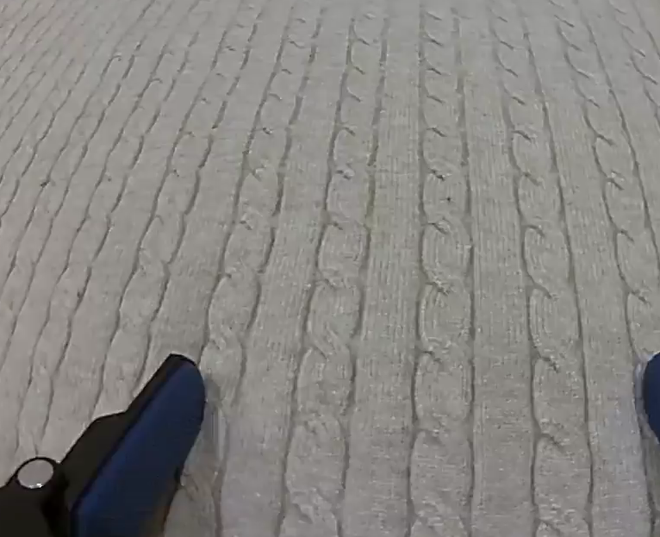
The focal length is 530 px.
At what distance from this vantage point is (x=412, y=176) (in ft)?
0.496

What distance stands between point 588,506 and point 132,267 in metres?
0.131

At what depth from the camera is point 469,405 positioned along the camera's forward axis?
11.2 cm

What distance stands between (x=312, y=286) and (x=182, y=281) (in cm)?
3.7

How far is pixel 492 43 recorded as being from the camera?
0.187m

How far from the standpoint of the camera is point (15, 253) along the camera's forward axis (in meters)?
0.156

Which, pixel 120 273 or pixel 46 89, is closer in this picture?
pixel 120 273

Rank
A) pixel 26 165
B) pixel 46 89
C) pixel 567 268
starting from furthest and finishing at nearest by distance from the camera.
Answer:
pixel 46 89 → pixel 26 165 → pixel 567 268

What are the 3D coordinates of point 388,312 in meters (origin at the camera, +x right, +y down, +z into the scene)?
(0.014, 0.011, 0.128)

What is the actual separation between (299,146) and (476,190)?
5.8 centimetres

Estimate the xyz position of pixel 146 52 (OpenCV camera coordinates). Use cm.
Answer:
(-8.6, -9.3, 21.5)

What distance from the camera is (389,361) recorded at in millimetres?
121

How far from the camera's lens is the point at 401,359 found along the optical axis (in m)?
0.120

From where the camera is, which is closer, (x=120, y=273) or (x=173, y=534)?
(x=173, y=534)

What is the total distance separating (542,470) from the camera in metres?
0.101

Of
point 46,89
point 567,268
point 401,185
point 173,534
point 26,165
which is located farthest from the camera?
point 46,89

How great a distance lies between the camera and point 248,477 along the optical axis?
111mm

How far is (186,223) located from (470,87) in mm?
105

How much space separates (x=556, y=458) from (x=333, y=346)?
2.24 inches

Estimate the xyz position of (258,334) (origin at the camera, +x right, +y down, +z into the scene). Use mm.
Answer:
(-18, 16, 130)

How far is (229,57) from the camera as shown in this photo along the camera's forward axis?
20.1 cm

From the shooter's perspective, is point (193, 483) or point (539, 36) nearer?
point (193, 483)

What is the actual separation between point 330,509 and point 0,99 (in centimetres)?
23.3
